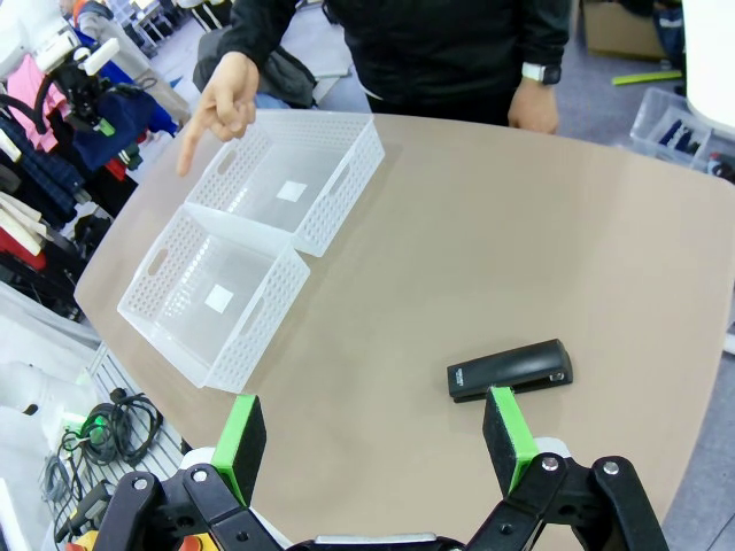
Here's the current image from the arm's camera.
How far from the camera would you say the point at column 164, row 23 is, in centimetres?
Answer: Depth: 452.8 cm.
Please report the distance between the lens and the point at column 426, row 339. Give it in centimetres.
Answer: 44.8 cm, roughly.
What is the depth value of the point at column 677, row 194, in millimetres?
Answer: 389 mm.
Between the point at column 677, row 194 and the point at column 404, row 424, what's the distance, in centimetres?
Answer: Roughly 41.3 cm in a straight line.
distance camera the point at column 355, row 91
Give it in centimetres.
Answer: I'd say 238.1 cm.
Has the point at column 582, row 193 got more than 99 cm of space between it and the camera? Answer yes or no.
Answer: No
